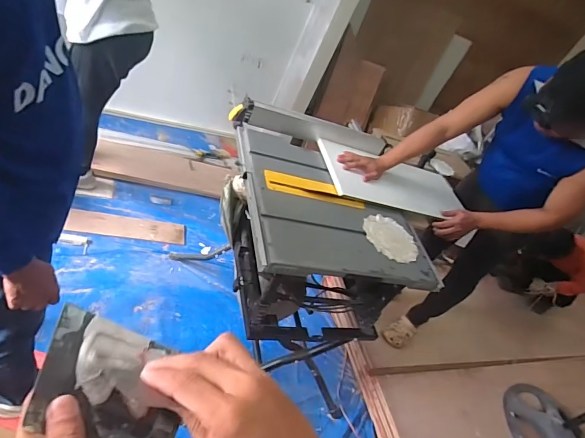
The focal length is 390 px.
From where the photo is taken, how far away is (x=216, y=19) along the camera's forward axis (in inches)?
96.76

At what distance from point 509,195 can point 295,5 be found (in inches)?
69.17

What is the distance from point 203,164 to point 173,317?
111.1cm

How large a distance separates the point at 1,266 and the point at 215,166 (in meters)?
1.879

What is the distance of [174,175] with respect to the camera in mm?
2302

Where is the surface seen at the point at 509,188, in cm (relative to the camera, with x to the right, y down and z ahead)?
(78.9, -11.2, 141.3)

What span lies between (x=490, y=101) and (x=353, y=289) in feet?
2.589

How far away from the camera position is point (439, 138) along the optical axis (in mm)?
1404

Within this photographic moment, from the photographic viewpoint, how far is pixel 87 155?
5.968ft

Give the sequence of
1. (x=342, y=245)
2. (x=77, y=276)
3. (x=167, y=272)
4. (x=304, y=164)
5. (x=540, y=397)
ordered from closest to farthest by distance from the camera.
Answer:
(x=342, y=245) → (x=304, y=164) → (x=77, y=276) → (x=167, y=272) → (x=540, y=397)

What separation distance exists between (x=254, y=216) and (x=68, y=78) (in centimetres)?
55.5

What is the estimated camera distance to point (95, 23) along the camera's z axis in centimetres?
135.8

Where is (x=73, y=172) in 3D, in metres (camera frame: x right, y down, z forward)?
(-0.456, -0.097, 0.809)

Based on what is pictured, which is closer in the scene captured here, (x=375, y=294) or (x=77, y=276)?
(x=375, y=294)

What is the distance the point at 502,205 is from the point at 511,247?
1.616 feet

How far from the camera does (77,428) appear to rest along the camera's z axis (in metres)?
0.283

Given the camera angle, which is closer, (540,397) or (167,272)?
(167,272)

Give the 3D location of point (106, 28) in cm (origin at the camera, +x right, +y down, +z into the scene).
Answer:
(-65.9, -67.5, 137.4)

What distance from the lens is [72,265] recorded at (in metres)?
1.682

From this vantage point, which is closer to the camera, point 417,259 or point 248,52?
point 417,259

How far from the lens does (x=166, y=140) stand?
2684mm

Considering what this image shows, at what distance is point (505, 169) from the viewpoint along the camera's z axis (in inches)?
55.29

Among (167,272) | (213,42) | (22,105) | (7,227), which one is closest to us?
(22,105)
